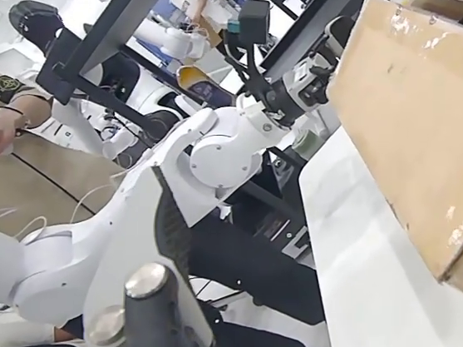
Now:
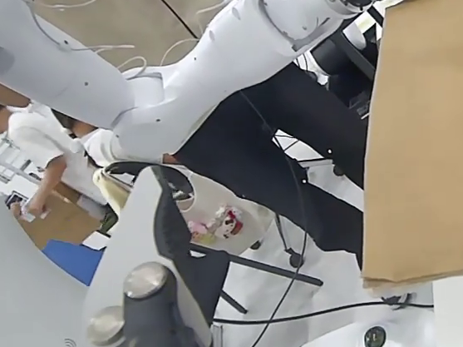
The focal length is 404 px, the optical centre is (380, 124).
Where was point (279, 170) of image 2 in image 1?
hidden
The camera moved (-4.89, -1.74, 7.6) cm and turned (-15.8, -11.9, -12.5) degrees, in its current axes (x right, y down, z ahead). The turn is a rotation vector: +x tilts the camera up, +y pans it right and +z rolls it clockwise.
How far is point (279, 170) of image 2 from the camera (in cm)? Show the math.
Match in image 1: hidden, so can't triangulate
Depth ≈ 93.0 cm
